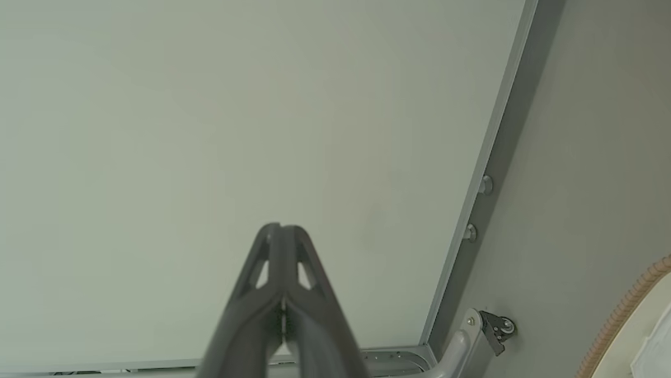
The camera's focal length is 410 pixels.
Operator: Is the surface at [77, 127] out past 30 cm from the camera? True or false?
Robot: true
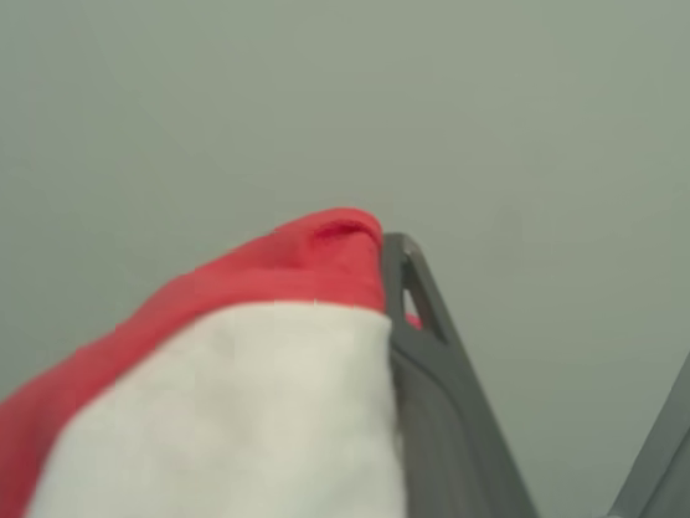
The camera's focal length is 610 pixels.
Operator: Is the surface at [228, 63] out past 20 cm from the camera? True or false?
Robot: true
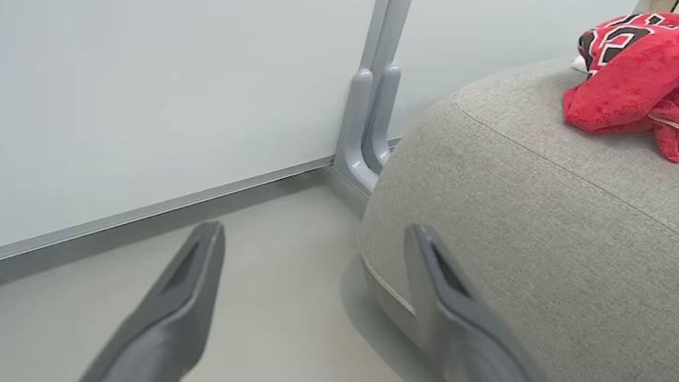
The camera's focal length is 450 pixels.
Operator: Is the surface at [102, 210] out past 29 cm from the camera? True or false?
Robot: true
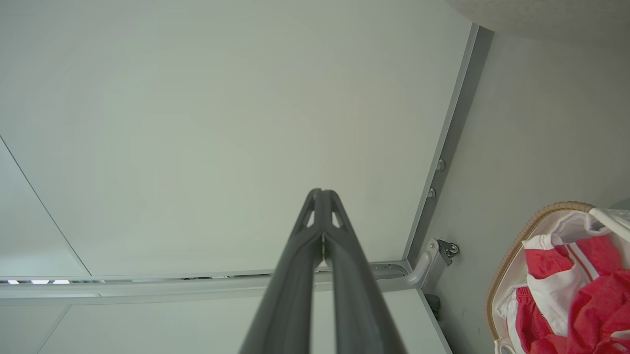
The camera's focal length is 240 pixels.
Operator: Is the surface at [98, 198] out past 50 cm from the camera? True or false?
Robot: true
